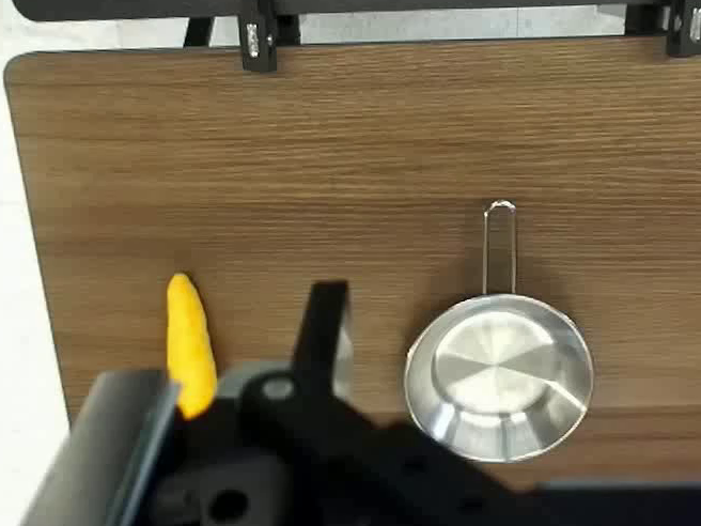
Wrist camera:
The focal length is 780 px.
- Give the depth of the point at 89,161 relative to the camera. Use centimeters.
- ~56 cm.
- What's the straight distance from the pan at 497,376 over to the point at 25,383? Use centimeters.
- ~116 cm.
